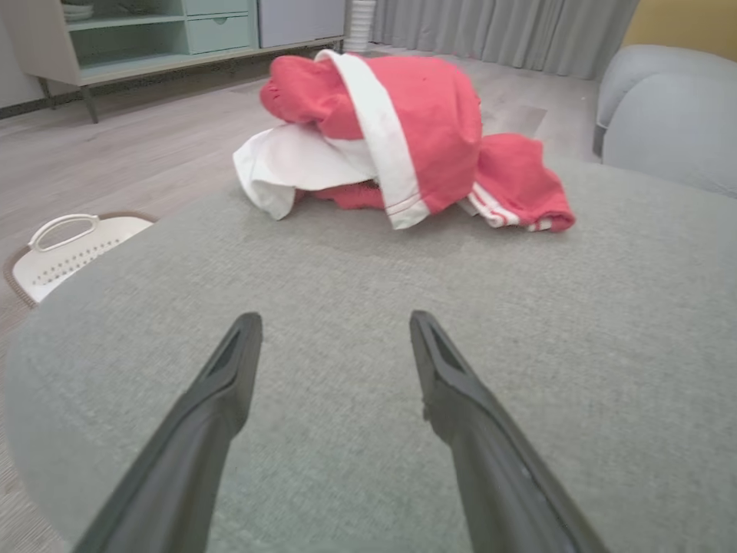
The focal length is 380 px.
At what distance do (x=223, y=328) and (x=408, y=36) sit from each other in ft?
13.20

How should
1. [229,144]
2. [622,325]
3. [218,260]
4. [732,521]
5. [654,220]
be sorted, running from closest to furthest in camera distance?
[732,521]
[622,325]
[218,260]
[654,220]
[229,144]

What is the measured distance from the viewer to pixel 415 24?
3452 millimetres

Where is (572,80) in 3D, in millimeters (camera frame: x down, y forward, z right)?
(-1509, 3043, 1563)

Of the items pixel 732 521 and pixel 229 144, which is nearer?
pixel 732 521

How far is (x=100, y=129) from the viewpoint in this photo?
4.456 ft

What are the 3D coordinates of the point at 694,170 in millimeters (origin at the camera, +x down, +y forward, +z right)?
(-156, 581, 477)

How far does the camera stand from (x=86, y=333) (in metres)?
0.18

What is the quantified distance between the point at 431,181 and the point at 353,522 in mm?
181

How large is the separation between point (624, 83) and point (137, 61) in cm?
196.3

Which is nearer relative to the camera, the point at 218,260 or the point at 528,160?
the point at 218,260

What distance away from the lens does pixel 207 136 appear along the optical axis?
139.0cm

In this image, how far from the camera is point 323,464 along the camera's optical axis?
13.9cm

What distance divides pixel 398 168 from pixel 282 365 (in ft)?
0.43

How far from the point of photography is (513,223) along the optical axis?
0.25 meters

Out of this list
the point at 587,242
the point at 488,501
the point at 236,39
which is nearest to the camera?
the point at 488,501

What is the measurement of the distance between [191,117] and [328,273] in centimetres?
163.6

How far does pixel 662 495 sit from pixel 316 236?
0.21m

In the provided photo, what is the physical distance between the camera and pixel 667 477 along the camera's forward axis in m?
0.14

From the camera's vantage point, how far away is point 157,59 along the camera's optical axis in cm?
158.6

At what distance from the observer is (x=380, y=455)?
14.4 centimetres

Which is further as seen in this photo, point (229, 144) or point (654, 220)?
point (229, 144)

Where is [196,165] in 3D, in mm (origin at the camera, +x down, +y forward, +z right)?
(-359, 1177, -552)
